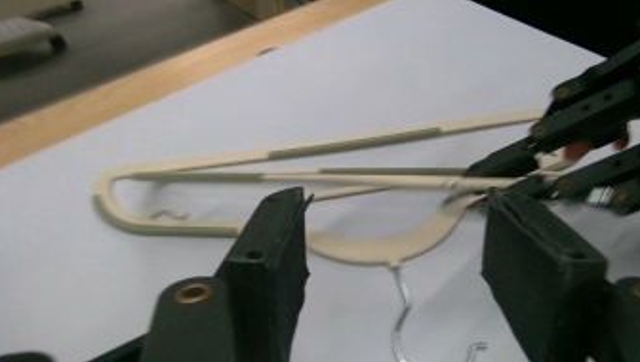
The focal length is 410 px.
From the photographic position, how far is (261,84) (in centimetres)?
41.8

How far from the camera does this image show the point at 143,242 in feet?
0.972

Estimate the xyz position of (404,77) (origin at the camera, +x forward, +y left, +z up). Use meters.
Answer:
(0.416, -0.086, 0.105)

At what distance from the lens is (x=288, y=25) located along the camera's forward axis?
0.539 m

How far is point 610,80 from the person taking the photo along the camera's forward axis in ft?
0.644

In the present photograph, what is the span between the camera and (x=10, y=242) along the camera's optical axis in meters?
0.303

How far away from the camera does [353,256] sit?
10.86 inches

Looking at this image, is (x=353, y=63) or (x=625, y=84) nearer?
(x=625, y=84)

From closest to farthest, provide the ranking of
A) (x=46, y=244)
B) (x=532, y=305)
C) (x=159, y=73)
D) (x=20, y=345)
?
(x=532, y=305) → (x=20, y=345) → (x=46, y=244) → (x=159, y=73)

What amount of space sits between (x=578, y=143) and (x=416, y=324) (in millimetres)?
140

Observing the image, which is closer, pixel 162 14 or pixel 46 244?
pixel 46 244

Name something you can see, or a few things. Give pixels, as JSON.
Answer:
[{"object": "wire hook", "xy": [399, 340]}]

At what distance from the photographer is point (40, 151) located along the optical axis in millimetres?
367

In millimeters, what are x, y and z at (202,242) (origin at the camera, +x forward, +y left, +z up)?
(293, 81, -43)

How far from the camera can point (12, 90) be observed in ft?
4.949

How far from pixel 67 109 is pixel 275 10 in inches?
53.84

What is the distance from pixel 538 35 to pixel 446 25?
0.104m

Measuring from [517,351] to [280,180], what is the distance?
20.4 centimetres
